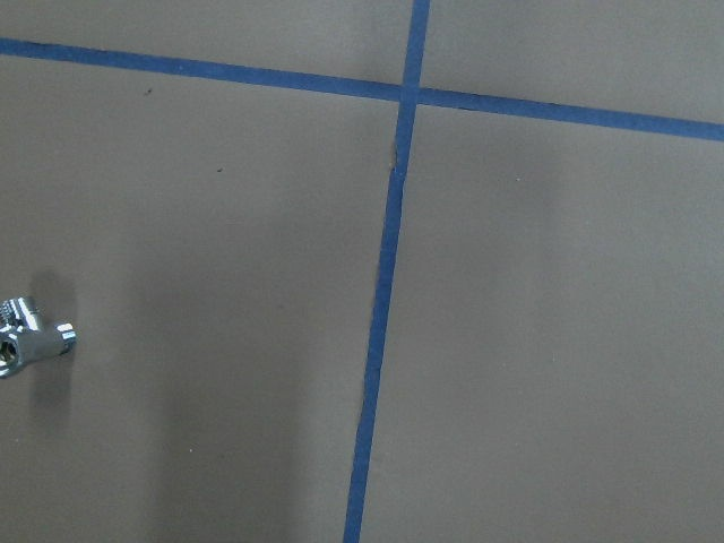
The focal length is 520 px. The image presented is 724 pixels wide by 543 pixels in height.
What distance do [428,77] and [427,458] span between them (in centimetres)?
23.3

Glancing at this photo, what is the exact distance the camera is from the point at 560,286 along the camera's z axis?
31.9 cm

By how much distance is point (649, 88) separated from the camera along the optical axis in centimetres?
31.6

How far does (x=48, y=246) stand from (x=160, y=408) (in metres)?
0.122

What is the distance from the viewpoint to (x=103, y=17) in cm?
32.0

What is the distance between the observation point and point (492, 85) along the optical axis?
0.317 meters

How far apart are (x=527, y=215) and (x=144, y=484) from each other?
0.949 ft

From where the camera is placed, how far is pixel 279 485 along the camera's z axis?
12.73 inches

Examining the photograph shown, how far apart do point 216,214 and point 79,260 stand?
0.090m

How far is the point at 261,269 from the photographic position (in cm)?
32.2

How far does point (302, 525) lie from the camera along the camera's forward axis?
12.74 inches

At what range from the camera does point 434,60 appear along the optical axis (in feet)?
1.042

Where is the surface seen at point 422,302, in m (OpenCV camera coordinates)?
(0.036, 0.020, 0.320)

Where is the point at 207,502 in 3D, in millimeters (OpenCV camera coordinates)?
(-97, 145, 324)

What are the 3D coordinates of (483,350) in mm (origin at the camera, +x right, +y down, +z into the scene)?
(74, 49, 320)

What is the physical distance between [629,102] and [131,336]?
33.6 centimetres

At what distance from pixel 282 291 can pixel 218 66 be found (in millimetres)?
143

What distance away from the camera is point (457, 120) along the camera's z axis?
318 mm
